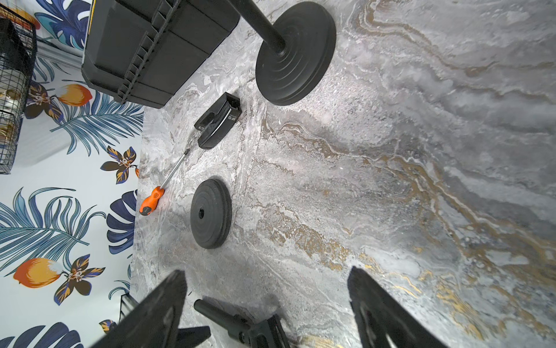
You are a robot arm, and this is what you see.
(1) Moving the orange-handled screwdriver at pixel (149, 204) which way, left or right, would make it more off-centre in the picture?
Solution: left
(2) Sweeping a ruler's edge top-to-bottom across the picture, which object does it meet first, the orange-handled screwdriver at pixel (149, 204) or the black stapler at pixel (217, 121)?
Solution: the black stapler
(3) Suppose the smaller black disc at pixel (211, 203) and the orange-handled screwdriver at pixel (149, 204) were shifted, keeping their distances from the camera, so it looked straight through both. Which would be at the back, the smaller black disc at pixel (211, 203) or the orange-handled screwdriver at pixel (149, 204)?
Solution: the orange-handled screwdriver
